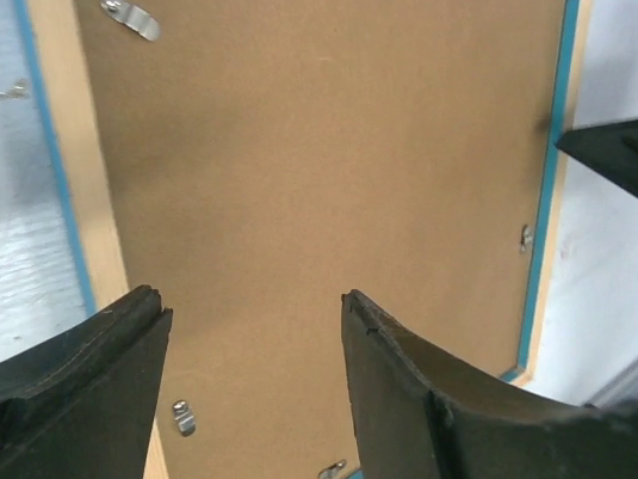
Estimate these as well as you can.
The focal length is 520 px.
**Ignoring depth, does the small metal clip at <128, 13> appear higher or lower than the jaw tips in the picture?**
higher

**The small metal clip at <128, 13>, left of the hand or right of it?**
left

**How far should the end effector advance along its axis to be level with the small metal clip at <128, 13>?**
10.0 cm

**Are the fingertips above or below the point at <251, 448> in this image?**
above

